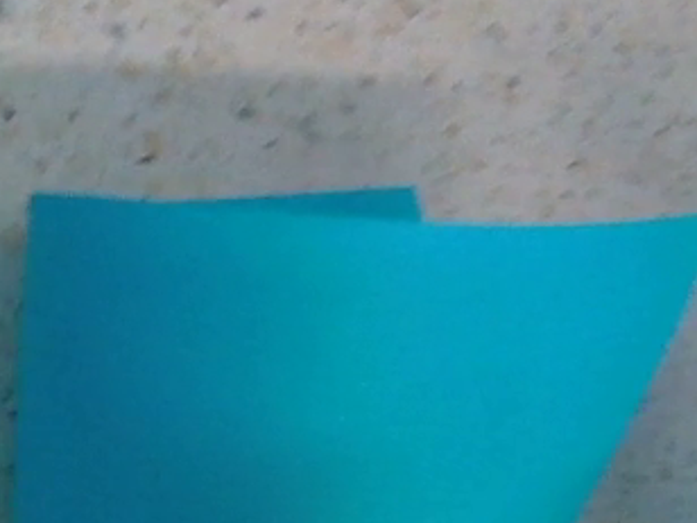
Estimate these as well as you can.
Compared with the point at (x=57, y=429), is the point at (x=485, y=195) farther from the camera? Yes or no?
yes
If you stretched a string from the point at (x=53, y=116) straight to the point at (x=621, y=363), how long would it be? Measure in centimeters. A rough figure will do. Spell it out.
nine centimetres
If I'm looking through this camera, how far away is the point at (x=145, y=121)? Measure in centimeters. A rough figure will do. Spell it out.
fourteen centimetres
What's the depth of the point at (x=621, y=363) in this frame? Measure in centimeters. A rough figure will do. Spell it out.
twelve centimetres
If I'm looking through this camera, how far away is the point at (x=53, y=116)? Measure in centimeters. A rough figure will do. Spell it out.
thirteen centimetres
